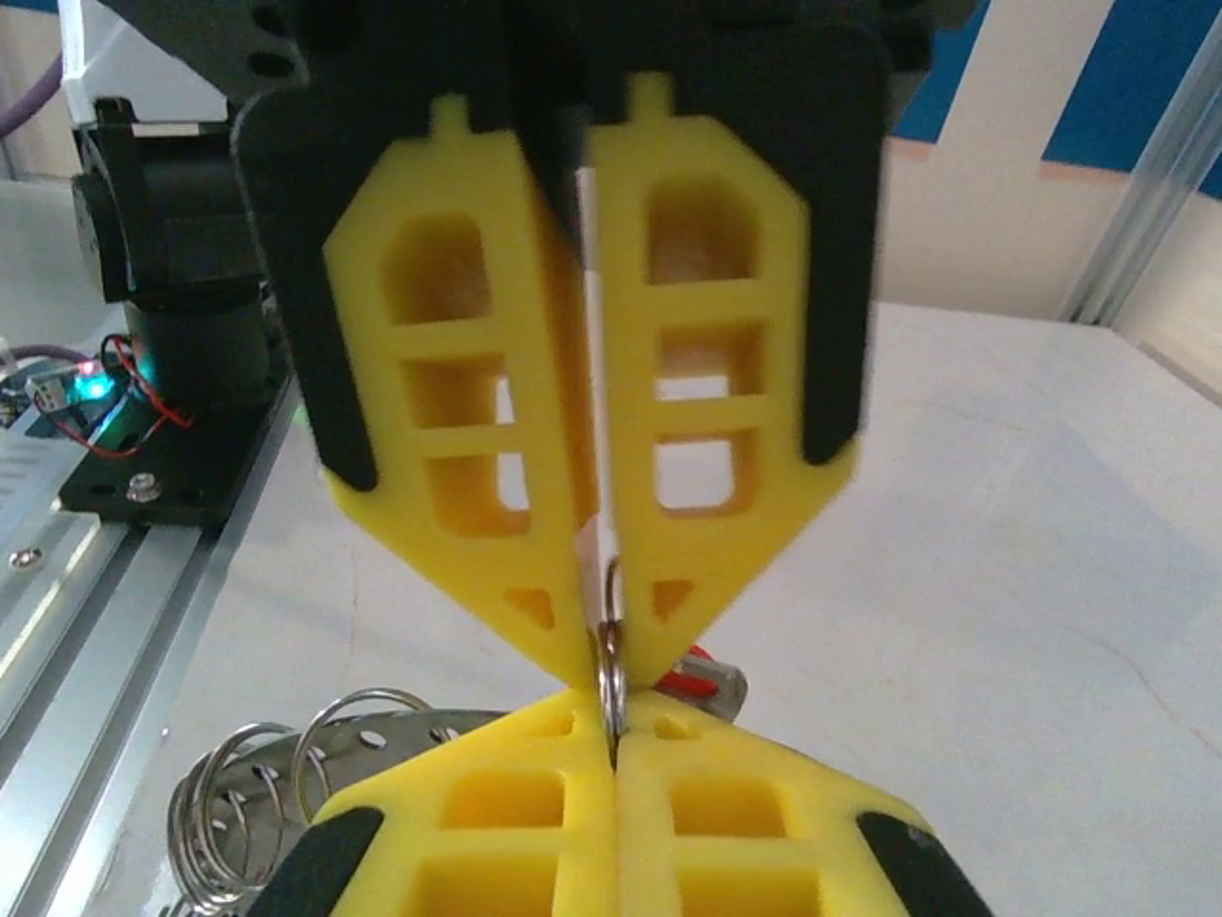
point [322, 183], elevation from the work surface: 22.0 centimetres.
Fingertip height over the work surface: 16.1 centimetres.
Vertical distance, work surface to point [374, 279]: 21.3 centimetres.
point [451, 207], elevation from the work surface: 22.0 centimetres.
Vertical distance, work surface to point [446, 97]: 22.8 centimetres.
